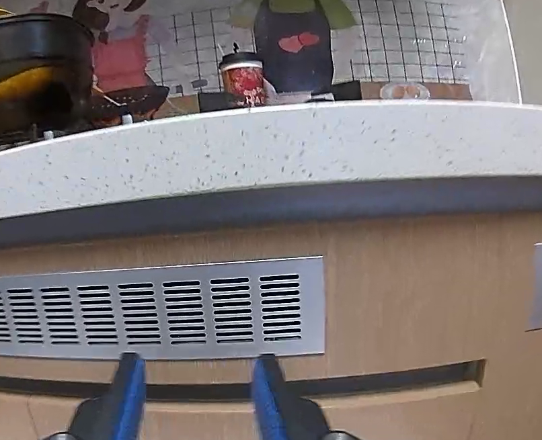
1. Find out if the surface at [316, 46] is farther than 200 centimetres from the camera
No
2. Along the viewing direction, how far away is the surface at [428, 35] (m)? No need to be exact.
Roughly 0.79 metres
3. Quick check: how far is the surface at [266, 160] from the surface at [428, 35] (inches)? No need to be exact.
Roughly 29 inches
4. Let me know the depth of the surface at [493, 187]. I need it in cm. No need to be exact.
Roughly 29 centimetres
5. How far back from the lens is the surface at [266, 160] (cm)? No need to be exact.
Roughly 26 centimetres
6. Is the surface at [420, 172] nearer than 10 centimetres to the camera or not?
No
